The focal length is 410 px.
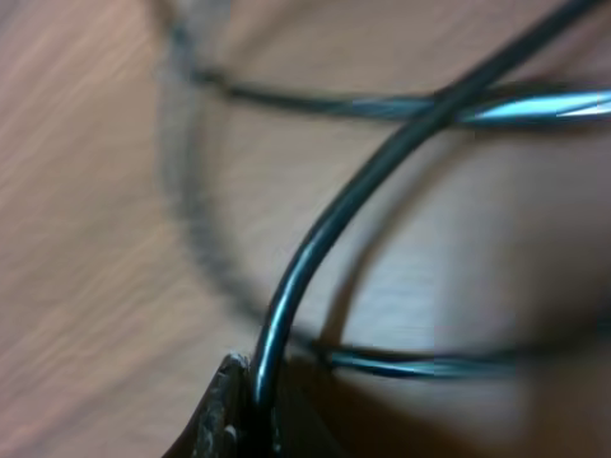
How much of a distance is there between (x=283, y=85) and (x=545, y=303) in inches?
3.24

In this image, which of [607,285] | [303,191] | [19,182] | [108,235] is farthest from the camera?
[19,182]

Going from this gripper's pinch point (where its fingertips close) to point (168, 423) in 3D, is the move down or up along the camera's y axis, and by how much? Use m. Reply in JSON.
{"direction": "down", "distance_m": 0.019}

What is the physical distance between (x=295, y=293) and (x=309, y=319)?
0.015m

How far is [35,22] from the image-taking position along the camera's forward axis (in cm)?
16.5

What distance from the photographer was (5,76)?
16.6cm

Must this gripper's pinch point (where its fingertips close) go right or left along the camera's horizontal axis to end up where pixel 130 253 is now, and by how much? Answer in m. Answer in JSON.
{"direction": "left", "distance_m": 0.046}

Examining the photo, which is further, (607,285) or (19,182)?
(19,182)

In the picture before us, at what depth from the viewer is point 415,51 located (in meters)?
0.104

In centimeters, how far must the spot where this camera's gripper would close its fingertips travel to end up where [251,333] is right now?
1.5

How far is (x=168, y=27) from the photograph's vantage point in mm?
136

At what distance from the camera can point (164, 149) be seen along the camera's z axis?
0.127 metres

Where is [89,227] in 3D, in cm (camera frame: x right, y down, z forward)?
(-7.3, -0.1, 13.3)

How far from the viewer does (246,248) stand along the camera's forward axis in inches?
4.38

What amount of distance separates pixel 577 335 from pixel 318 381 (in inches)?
2.10

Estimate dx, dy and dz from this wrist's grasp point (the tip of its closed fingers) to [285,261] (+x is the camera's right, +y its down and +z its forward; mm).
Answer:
(4, -26, 12)

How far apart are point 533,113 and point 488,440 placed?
2.67 inches

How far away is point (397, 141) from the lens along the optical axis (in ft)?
0.307

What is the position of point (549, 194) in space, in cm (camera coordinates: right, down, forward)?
(5.0, -0.7, 8.9)

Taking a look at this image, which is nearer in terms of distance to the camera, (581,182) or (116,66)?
(581,182)

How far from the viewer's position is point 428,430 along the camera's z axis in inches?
3.51

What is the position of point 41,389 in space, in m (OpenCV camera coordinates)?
(-0.088, 0.054, 0.129)

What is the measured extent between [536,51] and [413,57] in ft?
0.085

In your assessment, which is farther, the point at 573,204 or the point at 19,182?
the point at 19,182

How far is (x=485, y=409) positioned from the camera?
0.283 ft

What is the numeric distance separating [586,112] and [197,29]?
109 mm

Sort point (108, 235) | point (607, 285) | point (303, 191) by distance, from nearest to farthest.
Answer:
point (607, 285), point (303, 191), point (108, 235)
